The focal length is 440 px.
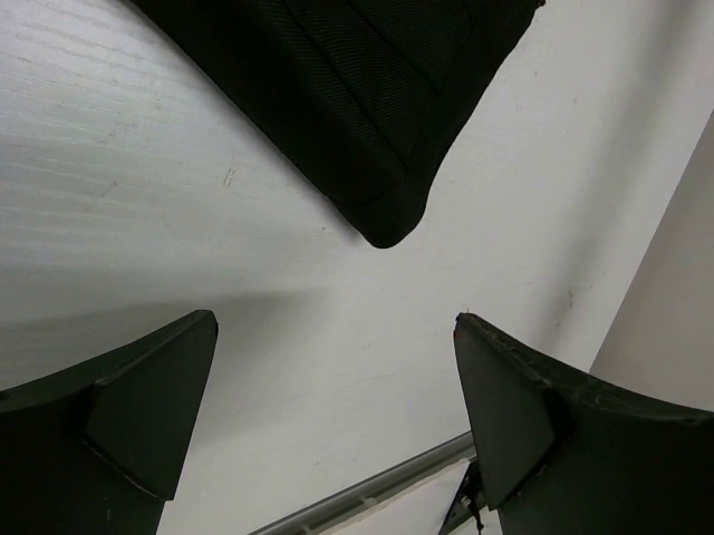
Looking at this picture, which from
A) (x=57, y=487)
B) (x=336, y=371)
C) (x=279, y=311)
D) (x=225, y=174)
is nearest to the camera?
(x=57, y=487)

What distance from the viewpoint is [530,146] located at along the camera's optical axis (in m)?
0.288

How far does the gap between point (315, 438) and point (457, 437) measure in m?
0.206

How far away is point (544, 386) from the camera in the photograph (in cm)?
8.2

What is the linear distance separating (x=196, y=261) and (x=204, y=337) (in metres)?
0.035

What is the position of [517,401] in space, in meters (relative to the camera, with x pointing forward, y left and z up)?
(0.092, -0.036, -0.028)

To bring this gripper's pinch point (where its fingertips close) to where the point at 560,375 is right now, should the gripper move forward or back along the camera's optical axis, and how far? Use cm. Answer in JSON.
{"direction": "back", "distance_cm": 6.1}

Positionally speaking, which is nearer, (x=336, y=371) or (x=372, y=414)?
(x=336, y=371)

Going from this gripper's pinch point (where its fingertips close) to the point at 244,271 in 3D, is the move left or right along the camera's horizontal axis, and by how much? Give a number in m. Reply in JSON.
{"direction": "left", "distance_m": 0.037}

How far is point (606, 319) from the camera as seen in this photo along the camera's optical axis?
60.9 cm

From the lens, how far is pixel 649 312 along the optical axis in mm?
665

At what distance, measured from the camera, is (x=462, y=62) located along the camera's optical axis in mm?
195

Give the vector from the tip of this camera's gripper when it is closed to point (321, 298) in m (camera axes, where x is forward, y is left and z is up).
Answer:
(0.065, 0.008, 0.004)

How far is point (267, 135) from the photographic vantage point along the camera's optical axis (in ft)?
0.510

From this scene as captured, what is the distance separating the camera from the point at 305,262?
0.198 metres

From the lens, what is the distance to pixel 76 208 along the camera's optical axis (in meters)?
0.130

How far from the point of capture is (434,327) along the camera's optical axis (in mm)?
299

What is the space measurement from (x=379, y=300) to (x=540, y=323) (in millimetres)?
261

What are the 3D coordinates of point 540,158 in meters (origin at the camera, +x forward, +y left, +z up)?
(0.304, -0.134, 0.079)

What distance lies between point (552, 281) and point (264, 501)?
316 mm

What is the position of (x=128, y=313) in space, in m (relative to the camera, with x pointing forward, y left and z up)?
(0.153, 0.077, -0.015)

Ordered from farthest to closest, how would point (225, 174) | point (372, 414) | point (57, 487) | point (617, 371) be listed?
point (617, 371) → point (372, 414) → point (225, 174) → point (57, 487)

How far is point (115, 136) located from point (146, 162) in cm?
1.2

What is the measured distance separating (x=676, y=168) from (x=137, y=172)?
2.093 ft

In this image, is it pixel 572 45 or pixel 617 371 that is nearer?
pixel 572 45

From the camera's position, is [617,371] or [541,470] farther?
[617,371]

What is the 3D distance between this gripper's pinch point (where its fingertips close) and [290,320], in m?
0.061
